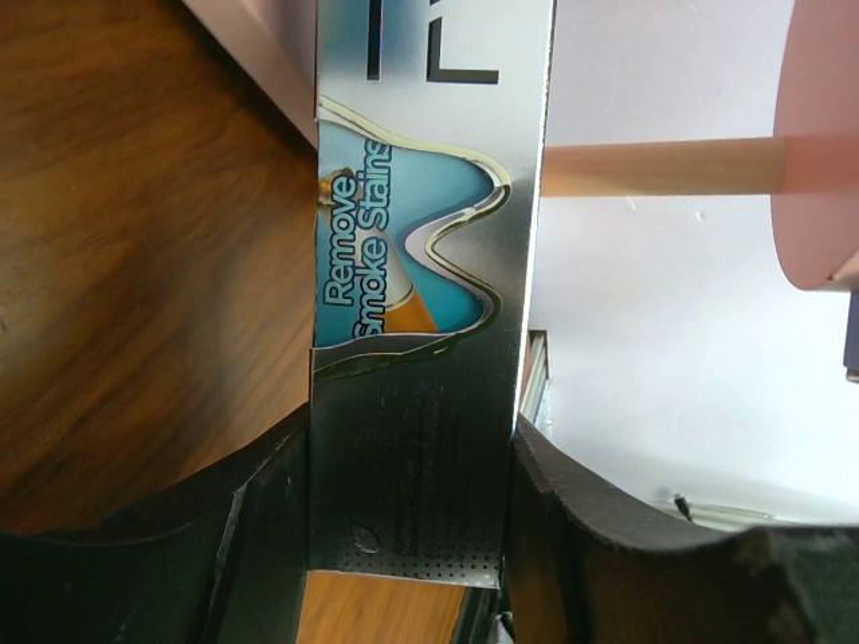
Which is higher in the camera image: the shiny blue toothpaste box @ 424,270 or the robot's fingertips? the shiny blue toothpaste box @ 424,270
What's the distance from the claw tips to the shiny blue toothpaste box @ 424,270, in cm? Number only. 5.5
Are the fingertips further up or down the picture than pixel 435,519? up
